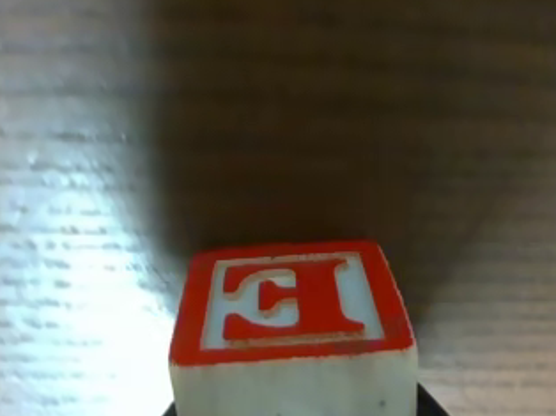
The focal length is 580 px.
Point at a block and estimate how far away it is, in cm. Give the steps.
Pixel: (294, 353)
Endpoints: (175, 397), (416, 384)
Size in the image = √((416 − 175)² + (397 − 384)²) = 241 px
Physical size ≈ 3.0 cm
Distance from the camera = focal length × physical size ÷ size in the image = 580 × 3.0 ÷ 241 = 7.2 cm
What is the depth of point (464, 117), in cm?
8.7
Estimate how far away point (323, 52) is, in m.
0.08
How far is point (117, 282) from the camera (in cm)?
9.6
